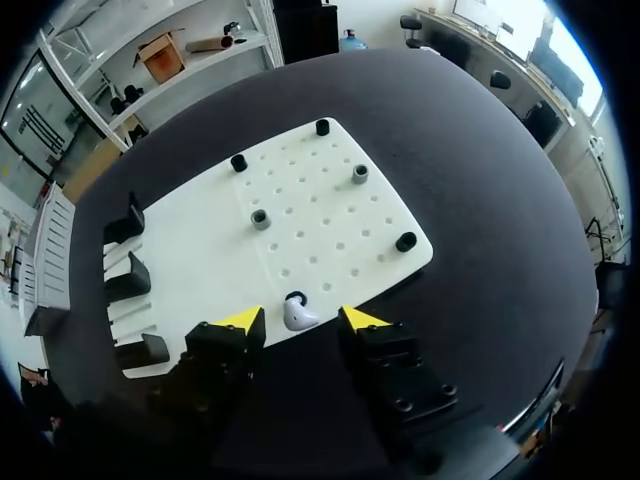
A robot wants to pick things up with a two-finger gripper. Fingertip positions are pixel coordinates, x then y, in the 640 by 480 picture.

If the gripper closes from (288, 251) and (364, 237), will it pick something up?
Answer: No

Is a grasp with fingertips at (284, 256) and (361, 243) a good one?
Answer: No

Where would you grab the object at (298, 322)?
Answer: [[263, 335], [346, 290]]

